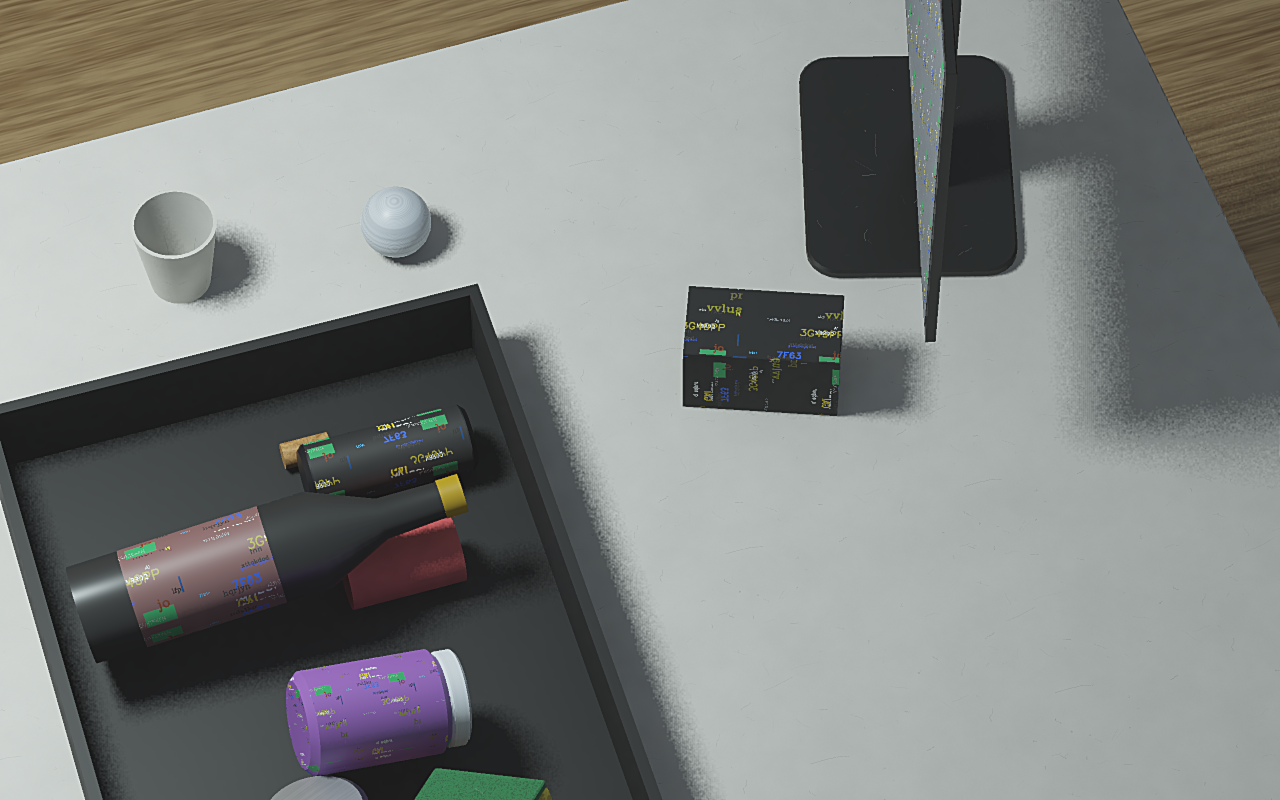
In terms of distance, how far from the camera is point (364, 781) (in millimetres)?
3743

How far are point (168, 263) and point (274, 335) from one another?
115 mm

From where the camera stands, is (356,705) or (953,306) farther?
(953,306)

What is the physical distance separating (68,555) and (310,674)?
283 millimetres

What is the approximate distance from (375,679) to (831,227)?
0.603 metres

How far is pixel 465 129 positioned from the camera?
4.091m

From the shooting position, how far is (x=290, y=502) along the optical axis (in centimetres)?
375.0

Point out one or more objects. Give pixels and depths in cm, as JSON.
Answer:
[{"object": "box", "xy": [762, 350], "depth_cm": 387.7}, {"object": "cup", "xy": [176, 243], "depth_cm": 400.5}]

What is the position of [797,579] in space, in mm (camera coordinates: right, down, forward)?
(121, 138, 3846)

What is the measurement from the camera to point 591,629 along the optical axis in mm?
3733

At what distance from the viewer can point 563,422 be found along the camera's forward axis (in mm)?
3928

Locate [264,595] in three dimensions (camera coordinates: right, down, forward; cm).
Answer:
(-28.1, 14.6, 374.0)

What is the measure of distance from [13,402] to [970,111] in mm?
825

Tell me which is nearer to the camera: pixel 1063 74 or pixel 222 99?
pixel 1063 74

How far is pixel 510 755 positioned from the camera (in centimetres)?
375.6

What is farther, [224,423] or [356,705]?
[224,423]

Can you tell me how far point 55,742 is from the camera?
376.6 cm

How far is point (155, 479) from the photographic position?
3.896 m
